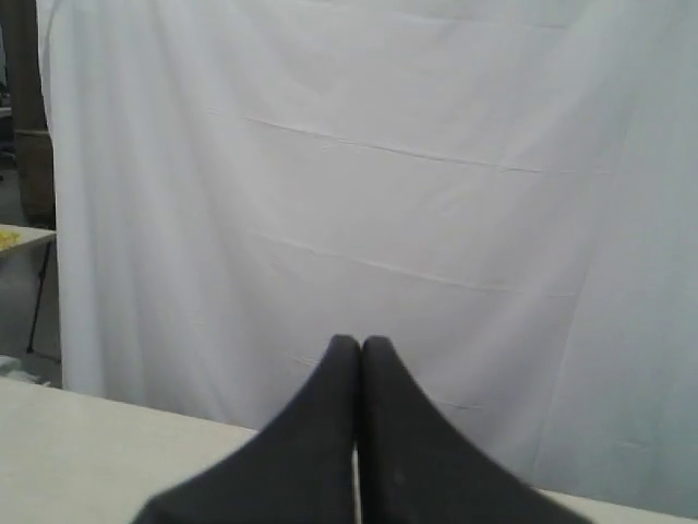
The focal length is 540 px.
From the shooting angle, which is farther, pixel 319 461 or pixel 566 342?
pixel 566 342

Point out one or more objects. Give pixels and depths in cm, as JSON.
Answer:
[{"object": "white cloth", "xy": [382, 164], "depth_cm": 104.5}]

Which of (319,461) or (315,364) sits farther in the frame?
(315,364)

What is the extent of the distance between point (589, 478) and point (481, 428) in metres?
0.235

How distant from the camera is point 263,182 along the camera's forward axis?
1.109 m

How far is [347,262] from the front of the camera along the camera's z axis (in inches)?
44.07

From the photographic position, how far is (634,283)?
3.259 feet

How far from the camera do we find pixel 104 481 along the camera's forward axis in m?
0.787

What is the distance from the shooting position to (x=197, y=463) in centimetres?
82.8

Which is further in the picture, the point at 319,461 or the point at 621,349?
the point at 621,349

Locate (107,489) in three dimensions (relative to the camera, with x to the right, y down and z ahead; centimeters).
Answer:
(-34.2, 35.5, 77.3)

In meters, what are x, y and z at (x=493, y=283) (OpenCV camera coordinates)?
(0.288, 0.085, 1.065)

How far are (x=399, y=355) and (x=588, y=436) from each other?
16.09 inches

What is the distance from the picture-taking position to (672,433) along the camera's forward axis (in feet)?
3.452

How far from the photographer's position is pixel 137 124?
111.9 centimetres

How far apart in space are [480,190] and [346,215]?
0.268 metres

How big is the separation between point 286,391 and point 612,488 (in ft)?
2.351

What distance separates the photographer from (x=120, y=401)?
4.459 feet
